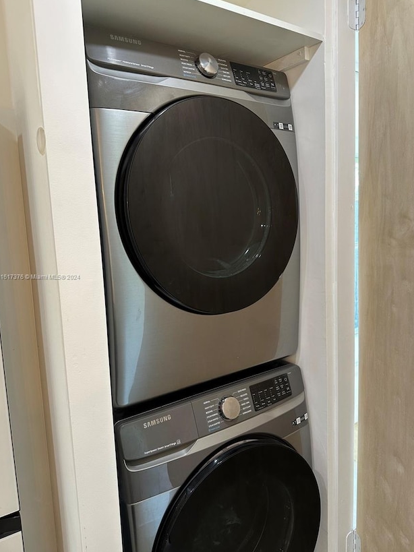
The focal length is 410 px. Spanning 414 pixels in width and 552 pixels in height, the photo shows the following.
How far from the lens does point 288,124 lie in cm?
122

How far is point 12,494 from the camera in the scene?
3.37 feet

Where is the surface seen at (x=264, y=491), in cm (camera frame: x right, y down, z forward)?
(16, 60, 115)

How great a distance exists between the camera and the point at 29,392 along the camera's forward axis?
1207 millimetres

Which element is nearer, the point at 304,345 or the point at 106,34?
the point at 106,34

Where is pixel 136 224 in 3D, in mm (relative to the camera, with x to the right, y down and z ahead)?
(-155, -114, 905)

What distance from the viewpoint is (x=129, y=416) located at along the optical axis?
3.29 feet

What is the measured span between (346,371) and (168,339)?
1.97 feet

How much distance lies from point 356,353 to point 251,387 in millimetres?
360

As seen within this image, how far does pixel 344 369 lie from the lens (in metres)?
1.26

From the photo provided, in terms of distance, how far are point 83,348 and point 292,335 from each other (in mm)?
692

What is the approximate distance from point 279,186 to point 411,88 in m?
0.40

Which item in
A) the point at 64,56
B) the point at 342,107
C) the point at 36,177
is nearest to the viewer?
the point at 64,56

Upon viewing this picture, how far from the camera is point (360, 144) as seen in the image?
1.19 m

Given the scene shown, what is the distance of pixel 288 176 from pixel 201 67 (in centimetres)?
37

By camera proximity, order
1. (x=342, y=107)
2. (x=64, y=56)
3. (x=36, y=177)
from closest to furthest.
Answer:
(x=64, y=56)
(x=36, y=177)
(x=342, y=107)

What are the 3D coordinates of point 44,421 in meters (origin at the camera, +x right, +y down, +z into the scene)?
(-0.49, 0.44, 1.23)

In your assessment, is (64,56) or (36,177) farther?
(36,177)

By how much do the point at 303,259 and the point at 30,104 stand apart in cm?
85

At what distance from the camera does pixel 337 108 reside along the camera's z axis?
3.81ft

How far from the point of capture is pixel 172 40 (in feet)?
3.64

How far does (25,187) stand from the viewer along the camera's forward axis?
3.61 feet

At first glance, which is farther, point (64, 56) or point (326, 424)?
point (326, 424)
